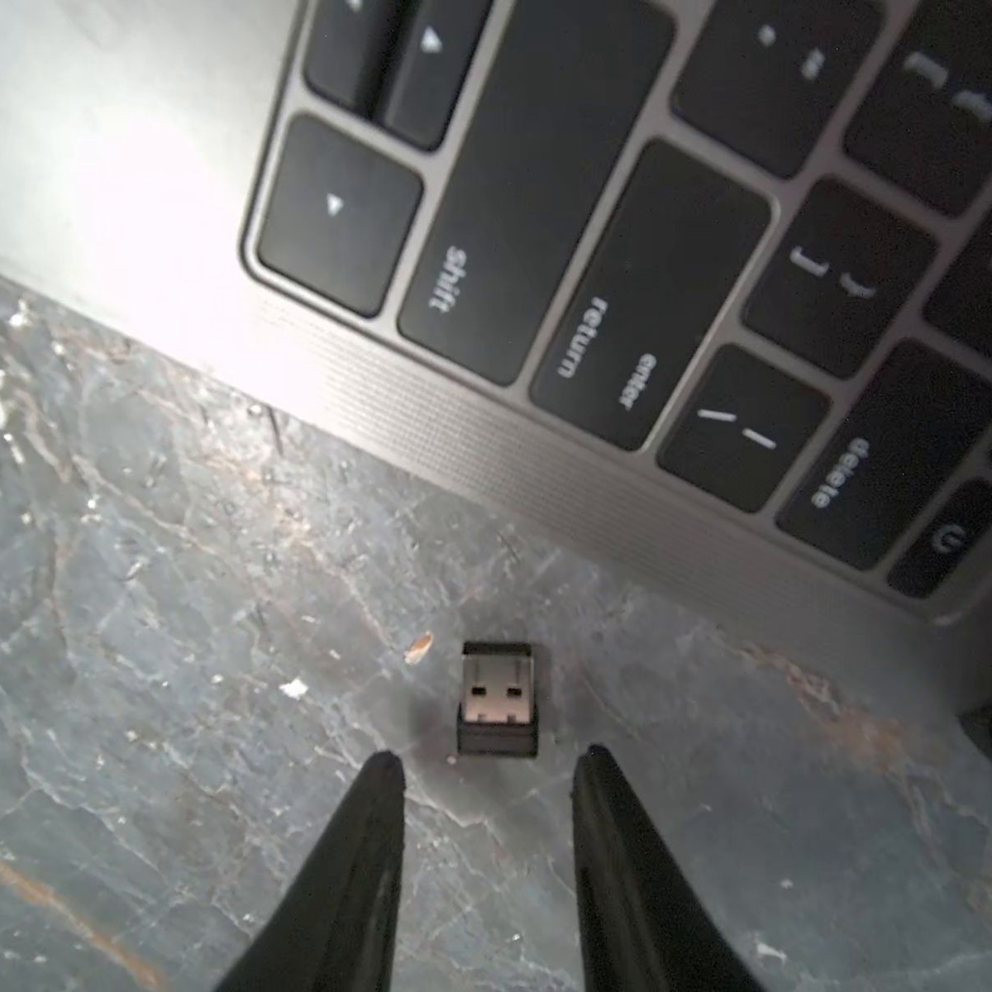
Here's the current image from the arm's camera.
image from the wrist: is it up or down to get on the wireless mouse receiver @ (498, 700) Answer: Up.
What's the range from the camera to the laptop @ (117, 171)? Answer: About 7.3 cm.
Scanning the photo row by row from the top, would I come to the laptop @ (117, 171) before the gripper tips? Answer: Yes.
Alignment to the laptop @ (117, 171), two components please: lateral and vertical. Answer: Left by 4.9 cm, up by 8.9 cm.
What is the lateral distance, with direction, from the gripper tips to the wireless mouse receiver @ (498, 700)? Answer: Right by 0.1 cm.
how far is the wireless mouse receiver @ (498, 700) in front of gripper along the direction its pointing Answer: About 0.7 cm.
